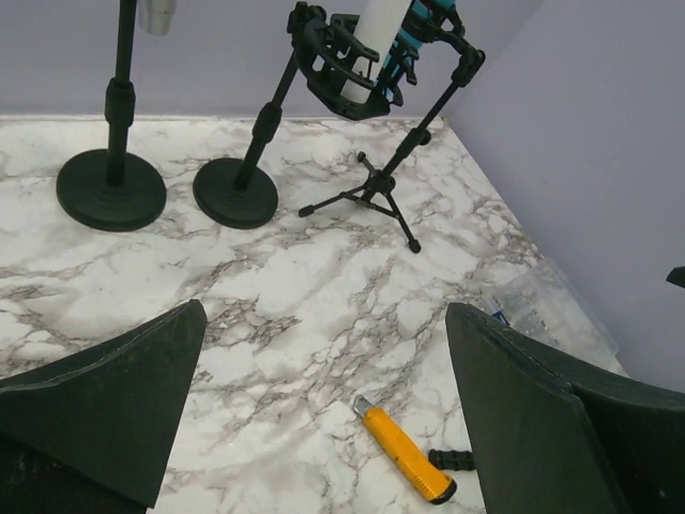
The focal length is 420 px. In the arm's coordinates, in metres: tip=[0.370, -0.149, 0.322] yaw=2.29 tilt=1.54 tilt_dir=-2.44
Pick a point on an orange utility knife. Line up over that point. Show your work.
Orange utility knife: pixel (431, 482)
Going straight down, the gripper lands at: (183, 475)
Error right in the picture ~ 0.249 m
Error up in the picture ~ 0.009 m
Picture right, in the arm's axes = (cos(yaw), sin(yaw)) = (cos(2.29), sin(2.29)) = (-0.659, 0.752)
Picture up, in the arm's axes = (-sin(yaw), cos(yaw)) = (-0.752, -0.659)
Move = error right * picture right + error up * picture up = 0.249 * (-0.659, 0.752) + 0.009 * (-0.752, -0.659) = (-0.171, 0.181) m
Target = tip + move = (0.370, -0.149) + (-0.171, 0.181) = (0.199, 0.032) m
Length of the move = sqrt((-0.171)**2 + 0.181**2) = 0.249 m
Lined up before moving (within 0.02 m)? 0.249 >= 0.02, so no
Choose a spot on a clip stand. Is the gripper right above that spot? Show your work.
Clip stand: pixel (110, 190)
Going straight down, the gripper lands at: (183, 475)
Error right in the picture ~ -0.144 m
Error up in the picture ~ 0.267 m
Picture right, in the arm's axes = (cos(yaw), sin(yaw)) = (cos(2.29), sin(2.29)) = (-0.659, 0.752)
Picture up, in the arm's axes = (-sin(yaw), cos(yaw)) = (-0.752, -0.659)
Move = error right * picture right + error up * picture up = -0.144 * (-0.659, 0.752) + 0.267 * (-0.752, -0.659) = (-0.106, -0.284) m
Target = tip + move = (0.370, -0.149) + (-0.106, -0.284) = (0.264, -0.433) m
Length of the move = sqrt((-0.106)**2 + (-0.284)**2) = 0.303 m
Lined up (within 0.02 m)? 0.303 >= 0.02, so no
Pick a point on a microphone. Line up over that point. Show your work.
Microphone: pixel (161, 20)
Going straight down, the gripper lands at: (183, 475)
Error right in the picture ~ -0.124 m
Error up in the picture ~ 0.304 m
Picture right, in the arm's axes = (cos(yaw), sin(yaw)) = (cos(2.29), sin(2.29)) = (-0.659, 0.752)
Picture up, in the arm's axes = (-sin(yaw), cos(yaw)) = (-0.752, -0.659)
Move = error right * picture right + error up * picture up = -0.124 * (-0.659, 0.752) + 0.304 * (-0.752, -0.659) = (-0.147, -0.294) m
Target = tip + move = (0.370, -0.149) + (-0.147, -0.294) = (0.223, -0.443) m
Length of the move = sqrt((-0.147)**2 + (-0.294)**2) = 0.329 m
Lined up before moving (within 0.02 m)? 0.329 >= 0.02, so no
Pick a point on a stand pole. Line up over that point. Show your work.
Stand pole: pixel (233, 192)
Going straight down, the gripper lands at: (183, 475)
Error right in the picture ~ -0.016 m (measured parallel to the ground, though from here the point appears right of the landing spot)
Error up in the picture ~ 0.322 m
Picture right, in the arm's axes = (cos(yaw), sin(yaw)) = (cos(2.29), sin(2.29)) = (-0.659, 0.752)
Picture up, in the arm's axes = (-sin(yaw), cos(yaw)) = (-0.752, -0.659)
Move = error right * picture right + error up * picture up = -0.016 * (-0.659, 0.752) + 0.322 * (-0.752, -0.659) = (-0.232, -0.224) m
Target = tip + move = (0.370, -0.149) + (-0.232, -0.224) = (0.138, -0.373) m
Length of the move = sqrt((-0.232)**2 + (-0.224)**2) = 0.322 m
Lined up before moving (within 0.02 m)? 0.322 >= 0.02, so no
